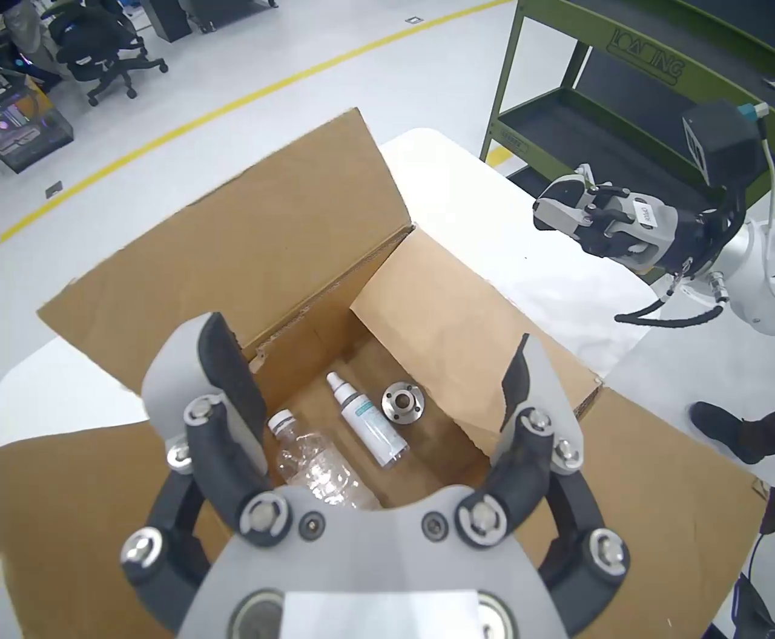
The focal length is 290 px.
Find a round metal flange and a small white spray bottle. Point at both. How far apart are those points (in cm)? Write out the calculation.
Round metal flange: pixel (402, 403), depth ≈ 37.9 cm
Small white spray bottle: pixel (367, 421), depth ≈ 35.3 cm
Gap in the image plane ≈ 4.7 cm
Depth gap = 37.9 − 35.3 = 2.6 cm
Total distance = √(gap in the image plane² + depth gap²) = √(4.7² + 2.6²) = 5.4 cm
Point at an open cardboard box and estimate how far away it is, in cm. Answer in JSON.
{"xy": [259, 241], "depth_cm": 24.1}
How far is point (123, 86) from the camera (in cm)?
197.5
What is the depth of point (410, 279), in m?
0.311
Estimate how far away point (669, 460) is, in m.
0.186
